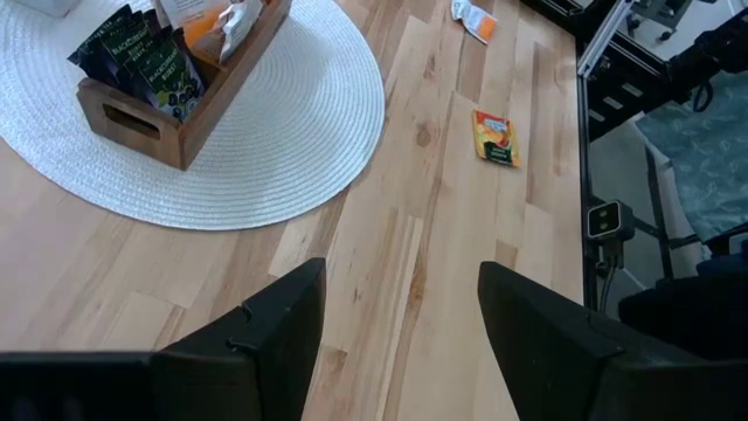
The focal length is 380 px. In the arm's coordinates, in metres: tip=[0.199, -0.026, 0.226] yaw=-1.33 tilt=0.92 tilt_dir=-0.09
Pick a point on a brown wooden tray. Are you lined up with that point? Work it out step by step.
Brown wooden tray: pixel (125, 121)
Where the gripper would land if it went straight down: (275, 369)
Offset right in the image ≈ -0.143 m
Offset up in the image ≈ 0.164 m
Image right, in the arm's axes = (cos(yaw), sin(yaw)) = (cos(-1.33), sin(-1.33)) = (0.238, -0.971)
Image up, in the arm's axes = (-sin(yaw), cos(yaw)) = (0.971, 0.238)
Move = offset right × image right + offset up × image up = -0.143 × (0.238, -0.971) + 0.164 × (0.971, 0.238) = (0.125, 0.178) m
New position = tip + move = (0.199, -0.026) + (0.125, 0.178) = (0.324, 0.152) m
Length of the move = √(0.125² + 0.178²) = 0.218 m
Lined up (within 0.02 m)? 0.218 ≥ 0.02, so no
